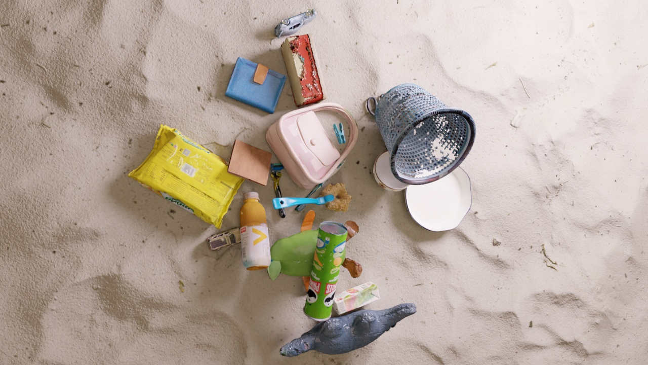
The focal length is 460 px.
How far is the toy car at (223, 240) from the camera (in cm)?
115.3
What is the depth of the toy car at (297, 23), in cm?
119.1
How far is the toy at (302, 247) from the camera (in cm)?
118.4
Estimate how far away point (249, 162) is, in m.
1.13
